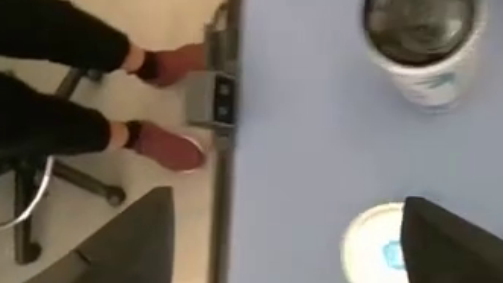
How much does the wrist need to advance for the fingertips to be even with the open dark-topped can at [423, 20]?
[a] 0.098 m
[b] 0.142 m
b
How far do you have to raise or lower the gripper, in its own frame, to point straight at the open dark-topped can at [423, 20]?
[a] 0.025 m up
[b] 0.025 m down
a
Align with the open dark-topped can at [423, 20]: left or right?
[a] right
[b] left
a
